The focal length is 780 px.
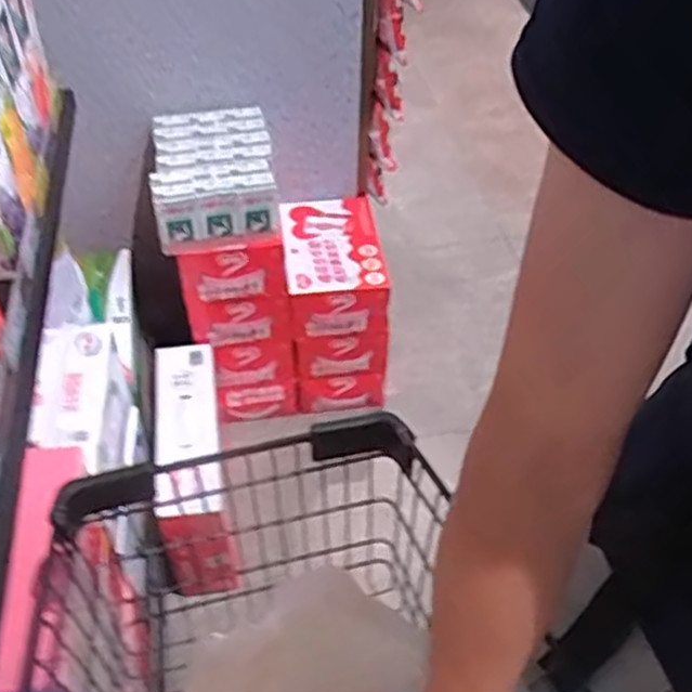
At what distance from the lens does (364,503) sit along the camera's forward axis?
2.592 ft

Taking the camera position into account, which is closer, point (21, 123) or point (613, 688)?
point (613, 688)

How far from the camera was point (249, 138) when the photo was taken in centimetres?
140.9

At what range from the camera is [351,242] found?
5.091 feet

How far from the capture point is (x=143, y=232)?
1.544 meters

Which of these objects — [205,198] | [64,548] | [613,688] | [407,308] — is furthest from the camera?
[407,308]

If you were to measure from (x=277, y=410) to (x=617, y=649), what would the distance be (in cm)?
117.5

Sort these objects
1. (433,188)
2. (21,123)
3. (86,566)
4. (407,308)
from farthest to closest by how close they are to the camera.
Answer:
(433,188) → (407,308) → (21,123) → (86,566)

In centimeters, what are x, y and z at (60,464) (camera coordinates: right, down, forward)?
(-33.1, 13.7, 88.4)

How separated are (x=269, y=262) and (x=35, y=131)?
0.467 metres

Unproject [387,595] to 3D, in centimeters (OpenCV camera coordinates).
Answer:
(4.6, 28.4, 88.8)

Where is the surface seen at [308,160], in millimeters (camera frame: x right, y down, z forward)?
(-78, -373, 1588)

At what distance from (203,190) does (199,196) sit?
18mm

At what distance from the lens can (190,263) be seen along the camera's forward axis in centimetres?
134.4

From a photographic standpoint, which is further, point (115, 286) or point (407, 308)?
point (407, 308)

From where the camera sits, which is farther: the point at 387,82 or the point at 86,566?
the point at 387,82

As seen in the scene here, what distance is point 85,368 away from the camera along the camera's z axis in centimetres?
106.8

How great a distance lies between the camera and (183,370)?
1437mm

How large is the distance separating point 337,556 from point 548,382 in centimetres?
55.1

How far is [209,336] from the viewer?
58.04 inches

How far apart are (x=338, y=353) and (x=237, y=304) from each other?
0.239m

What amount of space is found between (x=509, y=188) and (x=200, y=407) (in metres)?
1.250

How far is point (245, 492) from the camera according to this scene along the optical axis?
2.428 feet
